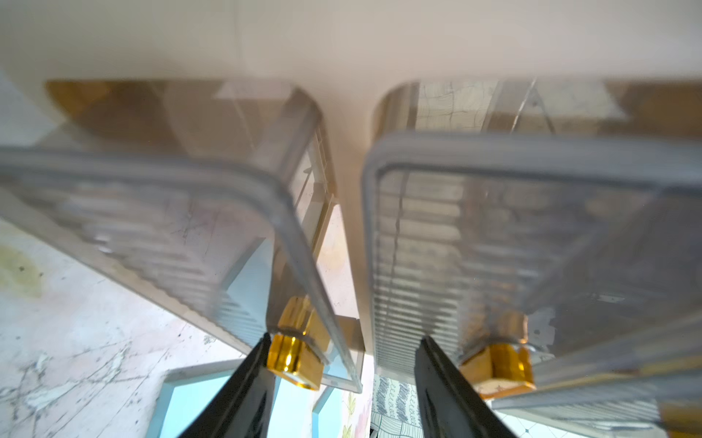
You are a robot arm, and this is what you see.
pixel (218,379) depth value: 18 cm
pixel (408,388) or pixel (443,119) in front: pixel (443,119)
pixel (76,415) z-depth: 12 cm
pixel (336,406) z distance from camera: 39 cm
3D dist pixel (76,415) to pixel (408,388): 72 cm
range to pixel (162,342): 16 cm
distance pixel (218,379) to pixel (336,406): 28 cm
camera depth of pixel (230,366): 21 cm
